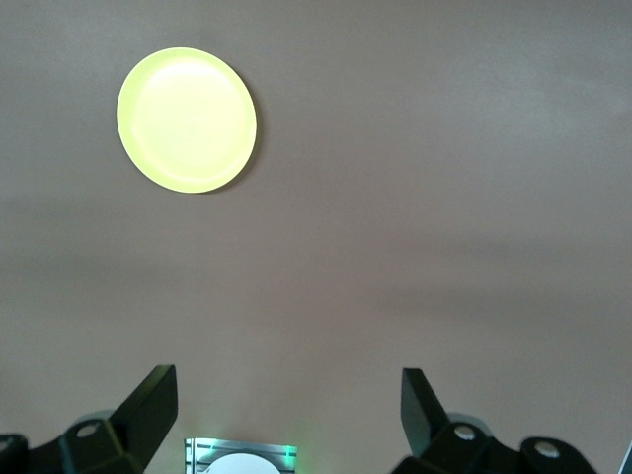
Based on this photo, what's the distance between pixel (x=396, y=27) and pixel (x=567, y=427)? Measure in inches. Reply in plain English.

They're about 27.1 inches apart.

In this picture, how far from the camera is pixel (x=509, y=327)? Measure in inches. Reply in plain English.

I'd estimate 23.3 inches.

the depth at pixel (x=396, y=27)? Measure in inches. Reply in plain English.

The depth is 19.0 inches.

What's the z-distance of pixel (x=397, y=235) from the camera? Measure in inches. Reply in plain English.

21.8 inches from the camera.

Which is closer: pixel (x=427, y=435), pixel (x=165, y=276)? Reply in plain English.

That would be pixel (x=427, y=435).

